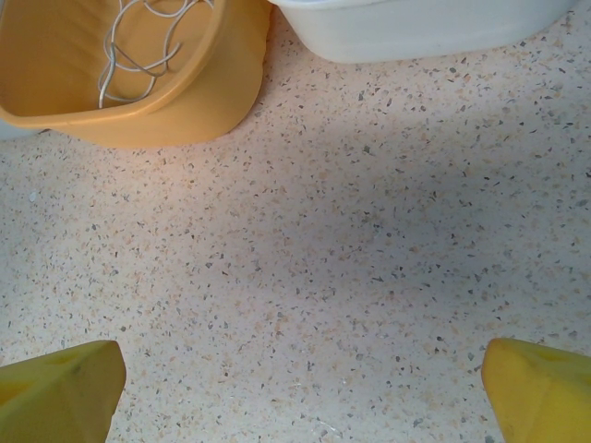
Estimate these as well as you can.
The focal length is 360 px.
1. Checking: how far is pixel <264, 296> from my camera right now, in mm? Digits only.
196
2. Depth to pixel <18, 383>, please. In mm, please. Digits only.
70
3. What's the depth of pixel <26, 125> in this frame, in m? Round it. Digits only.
0.19
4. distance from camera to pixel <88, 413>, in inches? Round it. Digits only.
3
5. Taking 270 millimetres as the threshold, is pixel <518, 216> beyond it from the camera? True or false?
false
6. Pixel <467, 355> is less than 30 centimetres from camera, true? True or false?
true
